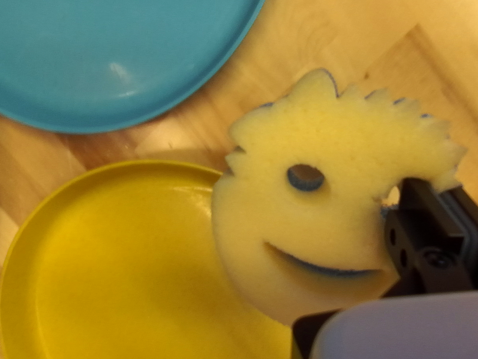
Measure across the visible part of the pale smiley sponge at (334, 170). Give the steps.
Physical span ≈ 9.8 cm
Edge pixels: (250, 302), (385, 91)
Apparent span = √((385 − 250)² + (302 − 91)²) = 250 px
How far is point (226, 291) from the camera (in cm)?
28.5
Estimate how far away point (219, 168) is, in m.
0.267
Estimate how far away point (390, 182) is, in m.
0.146
